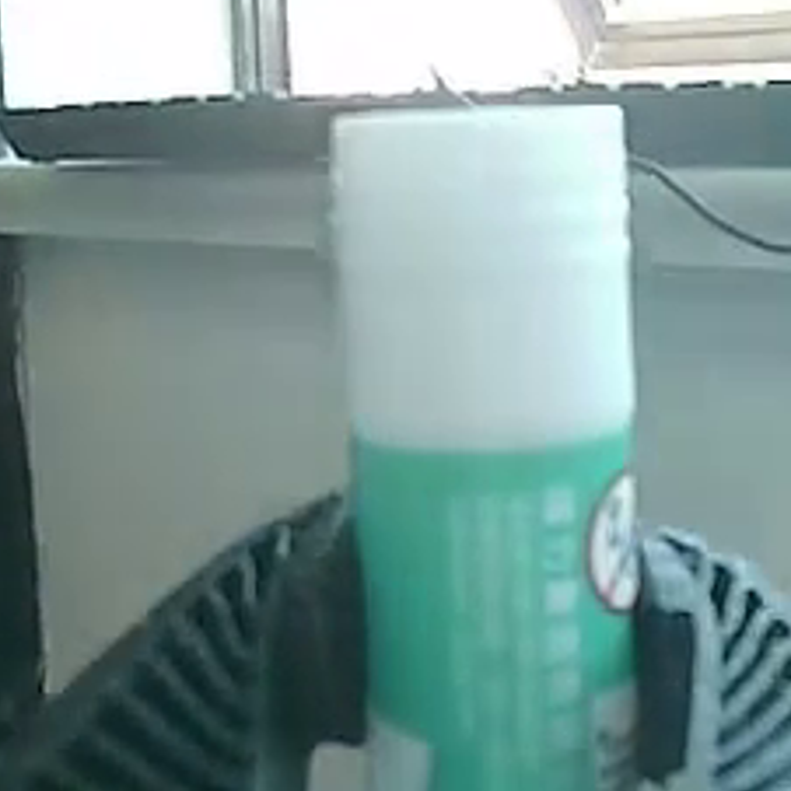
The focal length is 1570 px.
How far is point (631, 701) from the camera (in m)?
0.119
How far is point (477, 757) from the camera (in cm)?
11.5
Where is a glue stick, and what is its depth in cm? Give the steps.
Location: (491, 558)
Opposite edges: (366, 602), (635, 594)
Apparent size = sqrt((635 - 366)^2 + (602 - 594)^2) = 269 px
Real size: about 2.0 cm
Depth = focal length * real size / apparent size = 1570 * 2.0 / 269 = 11.7 cm
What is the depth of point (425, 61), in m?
0.795
